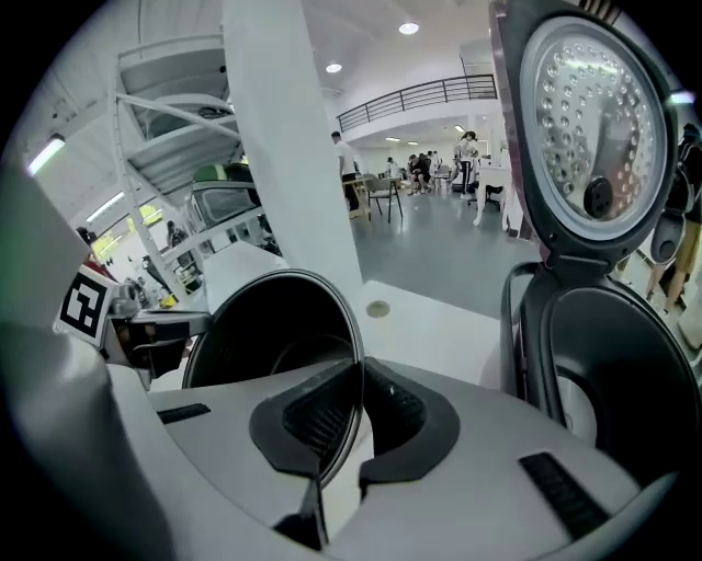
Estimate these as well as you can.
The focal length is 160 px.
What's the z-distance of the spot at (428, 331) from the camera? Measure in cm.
roughly 31.1cm
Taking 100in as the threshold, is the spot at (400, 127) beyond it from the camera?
yes
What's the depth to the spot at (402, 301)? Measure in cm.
roughly 39.3cm
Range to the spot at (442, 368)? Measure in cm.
roughly 24.2cm
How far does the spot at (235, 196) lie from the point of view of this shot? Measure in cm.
roughly 51.8cm
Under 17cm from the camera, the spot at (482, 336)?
no
